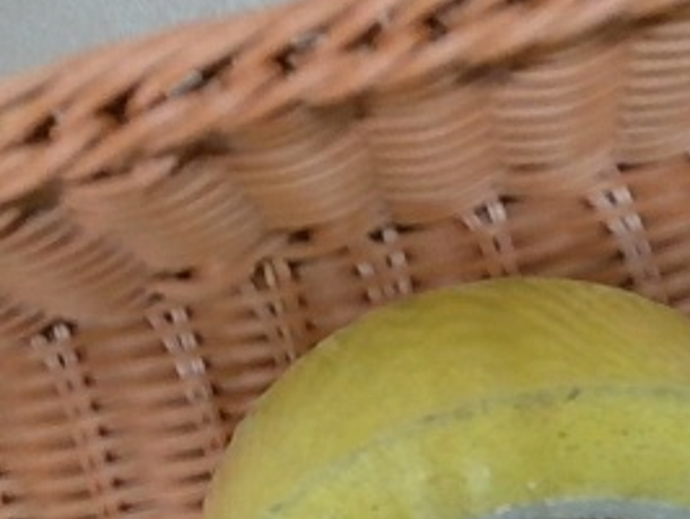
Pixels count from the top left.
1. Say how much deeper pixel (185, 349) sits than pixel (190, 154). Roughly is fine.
0.05 meters
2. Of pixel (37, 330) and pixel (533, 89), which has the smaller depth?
Pixel (533, 89)
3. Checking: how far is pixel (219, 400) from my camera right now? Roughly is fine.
0.19 meters
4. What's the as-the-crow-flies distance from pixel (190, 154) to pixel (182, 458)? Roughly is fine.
0.08 meters
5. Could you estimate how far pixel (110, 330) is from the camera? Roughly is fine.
0.19 meters
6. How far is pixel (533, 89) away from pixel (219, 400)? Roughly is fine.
0.09 meters
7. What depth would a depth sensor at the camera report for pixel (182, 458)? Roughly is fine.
0.20 meters
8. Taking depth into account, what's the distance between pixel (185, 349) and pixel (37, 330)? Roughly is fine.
0.03 meters
